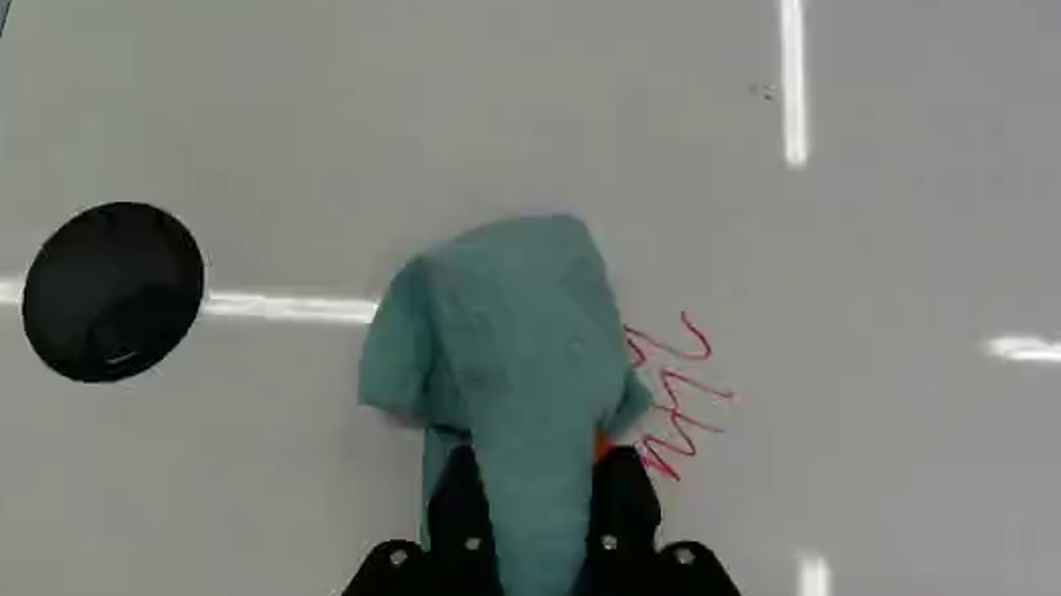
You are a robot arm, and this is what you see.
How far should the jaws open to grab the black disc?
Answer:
~0.081 metres
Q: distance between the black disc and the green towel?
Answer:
~0.182 metres
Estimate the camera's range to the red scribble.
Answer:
~0.209 metres
